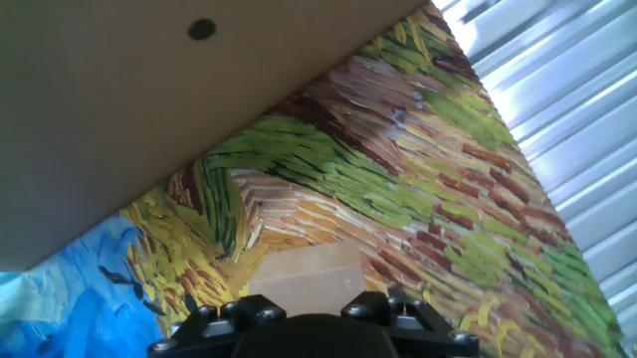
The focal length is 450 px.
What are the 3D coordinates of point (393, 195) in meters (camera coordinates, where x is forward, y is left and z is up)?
(0.490, -0.079, -0.023)

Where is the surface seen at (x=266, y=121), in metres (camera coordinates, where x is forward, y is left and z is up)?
(0.485, 0.059, 0.057)

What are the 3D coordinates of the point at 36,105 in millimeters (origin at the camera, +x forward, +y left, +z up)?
(334, 211, 51)

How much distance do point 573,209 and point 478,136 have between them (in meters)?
0.129

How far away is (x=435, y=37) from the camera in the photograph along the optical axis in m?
0.470

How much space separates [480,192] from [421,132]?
0.297ft

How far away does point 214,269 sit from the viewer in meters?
0.509

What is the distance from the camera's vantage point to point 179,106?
41.3 cm

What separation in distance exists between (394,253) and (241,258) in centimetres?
17.1

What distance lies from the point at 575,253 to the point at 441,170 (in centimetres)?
17.0

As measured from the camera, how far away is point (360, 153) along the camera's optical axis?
1.599 ft

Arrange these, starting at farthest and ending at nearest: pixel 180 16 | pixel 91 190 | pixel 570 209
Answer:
pixel 570 209
pixel 91 190
pixel 180 16

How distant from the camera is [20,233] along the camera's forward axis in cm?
45.3

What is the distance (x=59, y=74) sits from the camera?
32.1cm

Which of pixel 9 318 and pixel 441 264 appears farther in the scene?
pixel 9 318

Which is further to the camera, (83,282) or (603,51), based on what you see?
(83,282)

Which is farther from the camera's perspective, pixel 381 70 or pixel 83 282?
pixel 83 282

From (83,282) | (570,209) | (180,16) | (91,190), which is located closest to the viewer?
(180,16)

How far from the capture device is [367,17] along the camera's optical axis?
442 mm

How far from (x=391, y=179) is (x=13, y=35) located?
35.2 cm

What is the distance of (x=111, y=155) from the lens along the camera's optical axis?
0.422 m

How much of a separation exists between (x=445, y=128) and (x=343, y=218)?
146 mm

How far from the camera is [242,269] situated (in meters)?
0.506
